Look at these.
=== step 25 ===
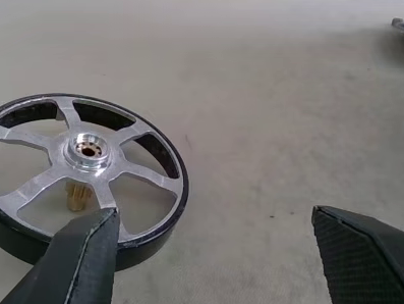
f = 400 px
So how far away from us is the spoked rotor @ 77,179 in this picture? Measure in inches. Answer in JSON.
{"answer_in": 5.3}
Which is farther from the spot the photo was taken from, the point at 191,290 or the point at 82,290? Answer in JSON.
{"answer": "point at 191,290"}
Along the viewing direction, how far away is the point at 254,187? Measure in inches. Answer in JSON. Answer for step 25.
{"answer_in": 7.1}
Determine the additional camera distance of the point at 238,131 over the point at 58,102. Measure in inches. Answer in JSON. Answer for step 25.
{"answer_in": 1.8}
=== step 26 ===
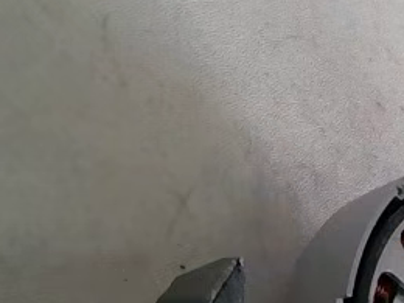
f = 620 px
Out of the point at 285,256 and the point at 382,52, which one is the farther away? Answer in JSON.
{"answer": "point at 382,52"}
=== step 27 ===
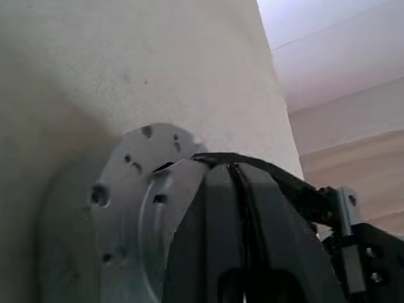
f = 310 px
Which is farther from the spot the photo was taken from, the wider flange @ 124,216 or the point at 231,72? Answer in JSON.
{"answer": "point at 231,72"}
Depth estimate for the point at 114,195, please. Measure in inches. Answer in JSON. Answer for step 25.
{"answer_in": 6.5}
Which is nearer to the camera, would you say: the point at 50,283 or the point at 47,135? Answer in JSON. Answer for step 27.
{"answer": "point at 50,283"}
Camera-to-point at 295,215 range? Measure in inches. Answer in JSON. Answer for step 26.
{"answer_in": 6.2}
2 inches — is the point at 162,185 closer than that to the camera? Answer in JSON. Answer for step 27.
{"answer": false}
